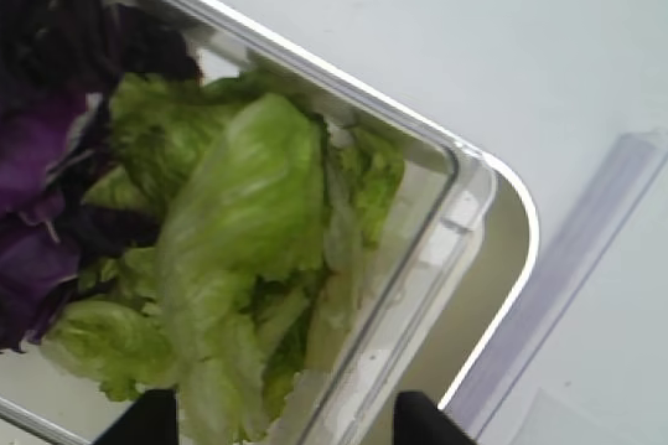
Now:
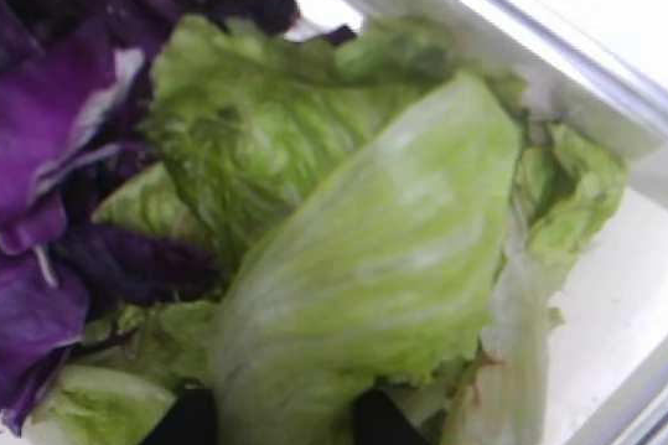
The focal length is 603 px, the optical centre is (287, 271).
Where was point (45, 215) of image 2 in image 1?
[51, 199]
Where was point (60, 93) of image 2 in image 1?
[57, 120]
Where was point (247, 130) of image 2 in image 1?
[169, 139]
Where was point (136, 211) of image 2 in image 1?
[107, 195]
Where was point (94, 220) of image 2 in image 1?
[82, 203]
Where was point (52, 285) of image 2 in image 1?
[57, 242]
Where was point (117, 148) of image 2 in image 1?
[92, 151]
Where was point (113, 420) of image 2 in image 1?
[100, 336]
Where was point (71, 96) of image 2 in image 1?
[63, 120]
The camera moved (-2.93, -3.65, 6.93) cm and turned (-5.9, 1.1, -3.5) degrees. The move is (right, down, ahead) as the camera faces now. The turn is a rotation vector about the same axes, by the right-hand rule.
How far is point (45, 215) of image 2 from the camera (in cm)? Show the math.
Same point in image 1: (51, 199)
Lens distortion: small
With the camera's turn undone = (51, 199) rotated by (5.9, -1.1, 3.5) degrees = (40, 119)
Disparity in y = 119 - 215 = -96 px
Pixels from centre = 119 - 271 = -152 px
Depth = (focal length * move down - pixels from centre * move ahead) / disparity = (603 * (-3.65) - (-152) * 6.93) / (-96) = (-2200.95 - (-1053.36)) / (-96) = -1147.59 / (-96) = 12.0 cm
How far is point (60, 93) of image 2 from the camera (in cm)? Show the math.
Same point in image 1: (57, 120)
Lens distortion: small
With the camera's turn undone = (57, 120) rotated by (5.9, -1.1, 3.5) degrees = (48, 36)
Disparity in y = 36 - 93 = -57 px
Pixels from centre = 36 - 271 = -235 px
Depth = (focal length * move down - pixels from centre * move ahead) / disparity = (603 * (-3.65) - (-235) * 6.93) / (-57) = (-2200.95 - (-1628.55)) / (-57) = -572.4 / (-57) = 10.0 cm
